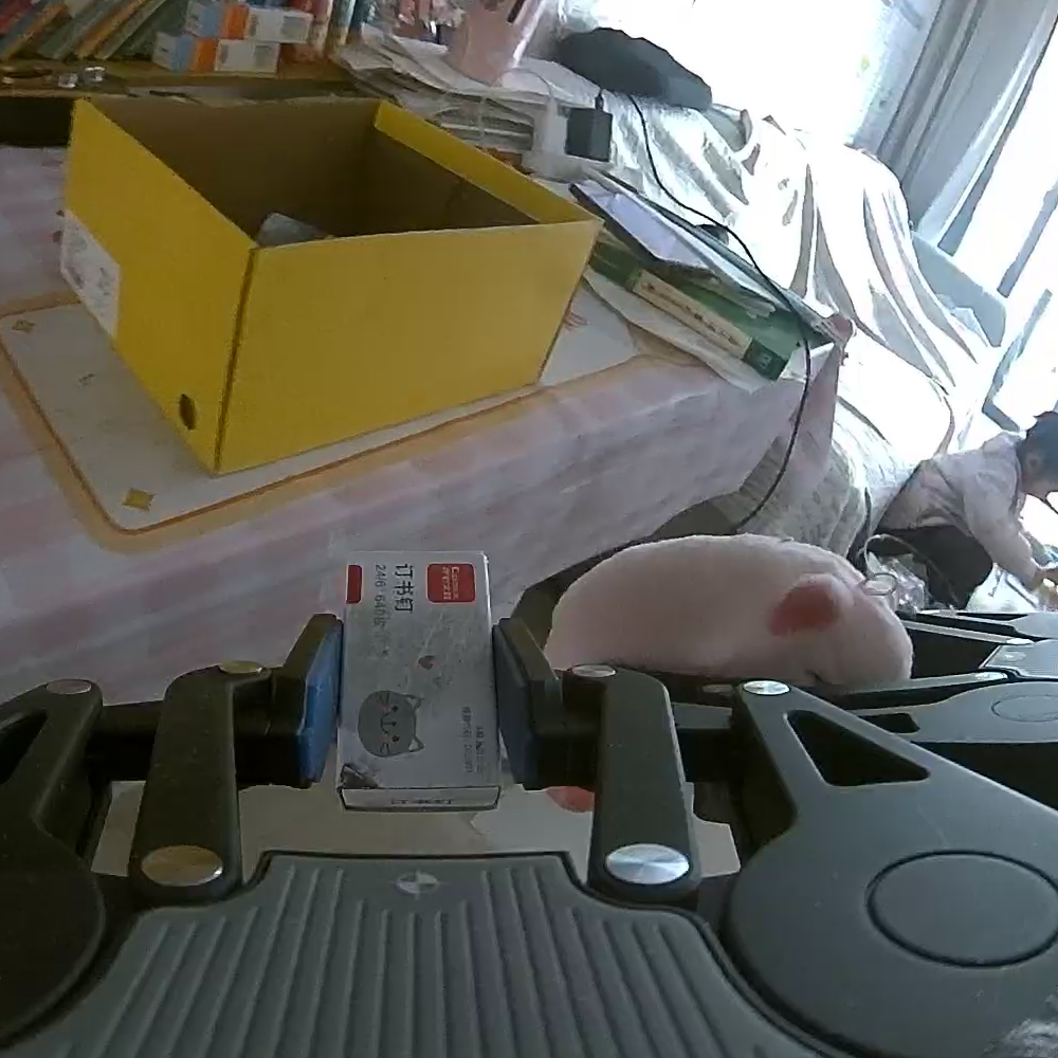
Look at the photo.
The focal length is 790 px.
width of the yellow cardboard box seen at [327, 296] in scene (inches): 11.7
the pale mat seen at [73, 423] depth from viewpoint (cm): 36.1
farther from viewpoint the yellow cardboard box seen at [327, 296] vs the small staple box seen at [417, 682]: yellow cardboard box
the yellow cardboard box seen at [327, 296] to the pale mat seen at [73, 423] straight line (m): 0.142
